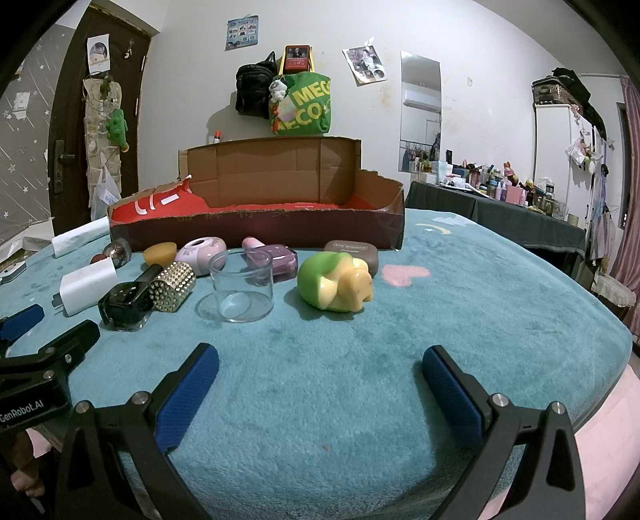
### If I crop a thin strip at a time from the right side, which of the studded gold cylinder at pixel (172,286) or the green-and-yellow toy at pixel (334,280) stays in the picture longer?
The studded gold cylinder

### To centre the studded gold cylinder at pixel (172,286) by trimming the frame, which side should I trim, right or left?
Right

